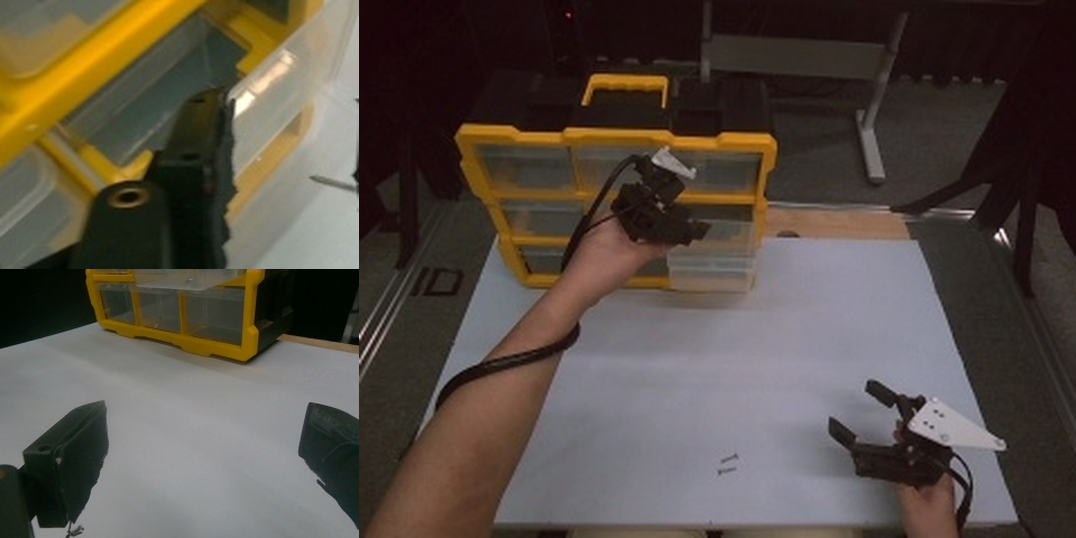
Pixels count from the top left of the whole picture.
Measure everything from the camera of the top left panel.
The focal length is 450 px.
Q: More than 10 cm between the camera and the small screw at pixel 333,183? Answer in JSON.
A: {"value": true}
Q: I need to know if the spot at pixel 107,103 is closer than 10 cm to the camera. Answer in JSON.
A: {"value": false}
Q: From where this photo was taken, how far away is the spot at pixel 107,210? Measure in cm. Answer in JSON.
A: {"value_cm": 7.3}
